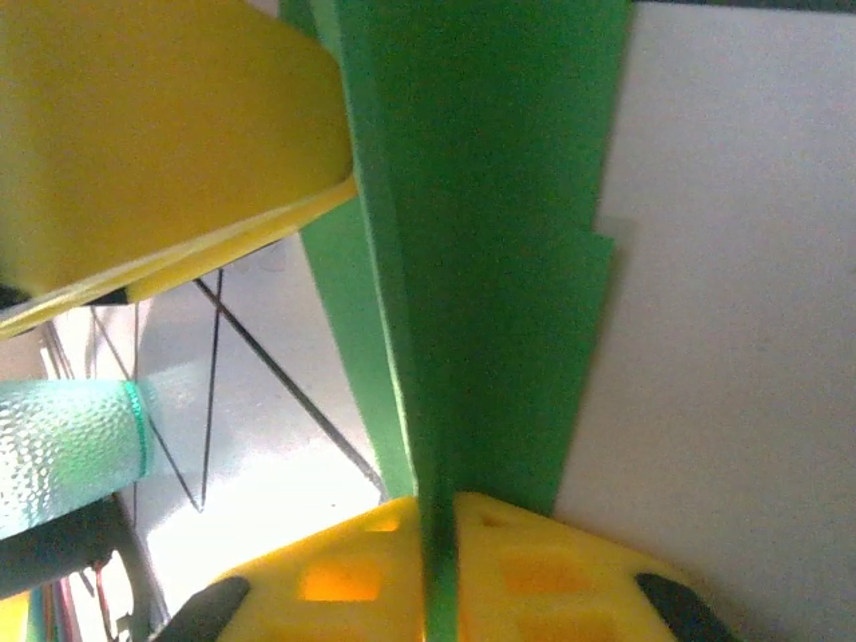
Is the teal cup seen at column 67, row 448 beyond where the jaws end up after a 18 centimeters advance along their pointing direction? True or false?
false
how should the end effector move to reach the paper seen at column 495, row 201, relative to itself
right by 0.8 centimeters, up by 5.3 centimeters, forward by 1.3 centimeters
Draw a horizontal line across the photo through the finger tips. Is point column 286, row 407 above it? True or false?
true
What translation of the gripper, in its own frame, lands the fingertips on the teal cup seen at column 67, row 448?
left by 17.1 centimeters, down by 8.8 centimeters, forward by 12.5 centimeters
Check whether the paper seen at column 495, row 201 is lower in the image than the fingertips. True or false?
false
